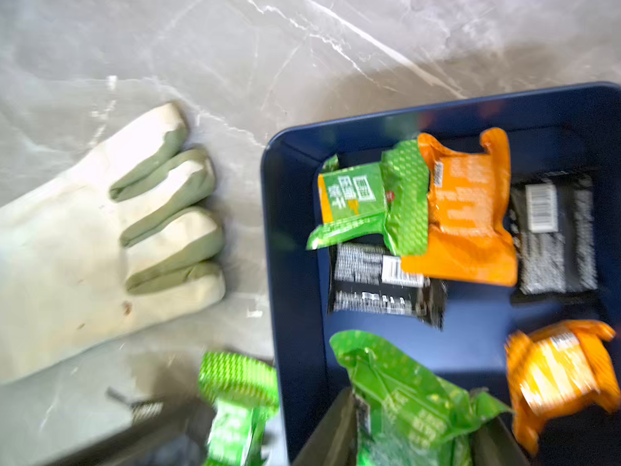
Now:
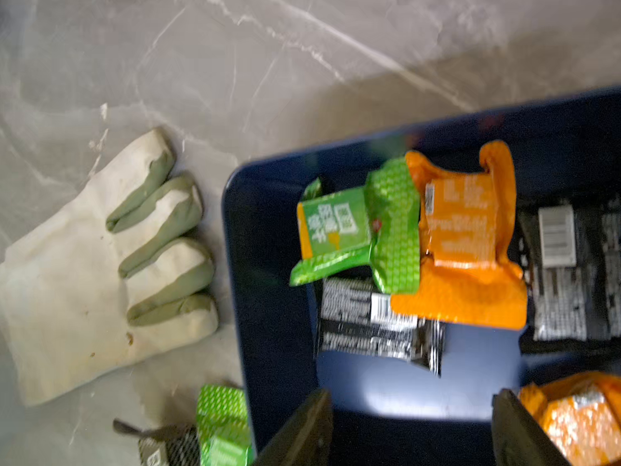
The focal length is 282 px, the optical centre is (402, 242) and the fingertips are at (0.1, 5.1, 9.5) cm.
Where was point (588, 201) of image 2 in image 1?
[566, 180]
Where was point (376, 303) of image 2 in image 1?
[387, 265]
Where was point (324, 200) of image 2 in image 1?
[343, 172]
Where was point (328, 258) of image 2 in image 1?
[345, 224]
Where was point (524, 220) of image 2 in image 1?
[515, 195]
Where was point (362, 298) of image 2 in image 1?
[375, 260]
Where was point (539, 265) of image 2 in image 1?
[527, 230]
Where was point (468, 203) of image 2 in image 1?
[471, 178]
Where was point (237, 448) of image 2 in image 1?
[241, 409]
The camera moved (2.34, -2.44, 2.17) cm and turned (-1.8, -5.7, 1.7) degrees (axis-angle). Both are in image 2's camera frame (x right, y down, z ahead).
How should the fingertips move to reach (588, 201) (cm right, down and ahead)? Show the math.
Same point in image 1: (566, 180)
Lens distortion: small
Without the rotation = (566, 180) rotated by (1.8, 5.7, -1.7) degrees = (605, 160)
Parallax in y = 160 - 201 = -41 px
Pixels from centre = 160 - 242 = -82 px
Depth = (focal length * move down - pixels from centre * move ahead) / parallax = (282 * (-2.44) - (-82) * 2.17) / (-41) = (-688.08 - (-177.94)) / (-41) = -510.14 / (-41) = 12.4 cm
Right of the camera = (x - centre x) * depth / focal length = (588 - 402) * 12.4 / 282 = 8.2 cm
Down from the camera = (y - centre y) * depth / focal length = (201 - 242) * 12.4 / 282 = -1.8 cm
Offset = (right, down, depth) - fingertips = (8.2, -1.8, 12.4) - (0.1, 5.1, 9.5) = (8.1, -6.9, 2.9) cm
Between the fingers? no
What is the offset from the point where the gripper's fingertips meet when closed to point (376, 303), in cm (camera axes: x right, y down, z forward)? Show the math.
Same point in image 1: (387, 265)
Lens distortion: small
Without the rotation = (387, 265) rotated by (1.8, 5.7, -1.7) degrees = (416, 256)
Parallax in y = 256 - 303 = -47 px
Pixels from centre = 256 - 242 = 14 px
Depth = (focal length * move down - pixels from centre * move ahead) / parallax = (282 * (-2.44) - 14 * 2.17) / (-47) = (-688.08 - 30.38) / (-47) = -718.46 / (-47) = 15.3 cm
Right of the camera ≈ -1.5 cm
Down from the camera ≈ 3.1 cm
Offset = (right, down, depth) - fingertips = (-1.5, 3.1, 15.3) - (0.1, 5.1, 9.5) = (-1.6, -2.0, 5.8) cm
Between the fingers? no
